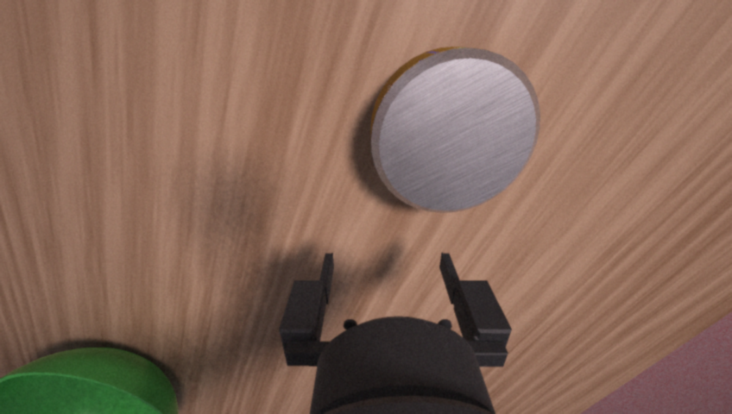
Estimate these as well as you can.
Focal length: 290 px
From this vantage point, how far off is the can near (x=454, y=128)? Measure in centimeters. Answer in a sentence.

Relative to the camera, the can near (x=454, y=128) sits at a depth of 14.2 cm.

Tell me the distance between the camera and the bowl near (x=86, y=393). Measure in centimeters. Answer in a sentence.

The camera sees the bowl near (x=86, y=393) at a depth of 30.6 cm.

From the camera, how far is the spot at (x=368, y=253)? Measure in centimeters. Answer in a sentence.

The spot at (x=368, y=253) has a depth from the camera of 22.5 cm.

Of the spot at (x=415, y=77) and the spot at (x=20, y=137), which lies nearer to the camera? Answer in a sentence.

Of the spot at (x=415, y=77) and the spot at (x=20, y=137), the one in front from the camera's view is the spot at (x=415, y=77).

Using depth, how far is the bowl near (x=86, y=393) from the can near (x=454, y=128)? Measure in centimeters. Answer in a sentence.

Going straight from the bowl near (x=86, y=393) to the can near (x=454, y=128) covers 44.1 cm.

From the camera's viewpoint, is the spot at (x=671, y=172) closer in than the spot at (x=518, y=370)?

yes

